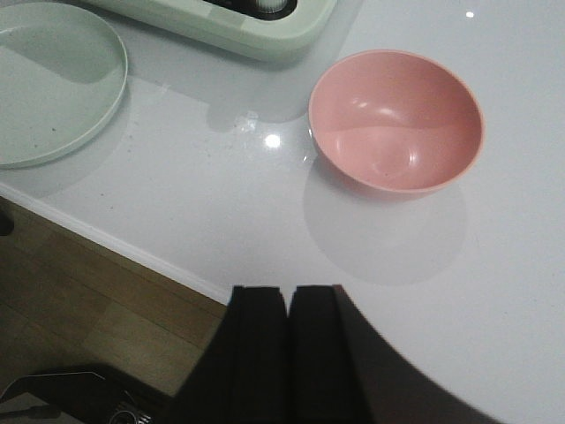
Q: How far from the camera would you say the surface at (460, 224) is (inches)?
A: 14.2 inches
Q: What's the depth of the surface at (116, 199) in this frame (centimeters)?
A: 35.9 centimeters
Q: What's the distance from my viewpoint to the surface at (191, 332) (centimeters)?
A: 107.0 centimeters
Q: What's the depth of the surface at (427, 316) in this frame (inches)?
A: 12.8 inches
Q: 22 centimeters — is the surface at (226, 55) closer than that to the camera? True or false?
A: false
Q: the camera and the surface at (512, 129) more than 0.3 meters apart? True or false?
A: true
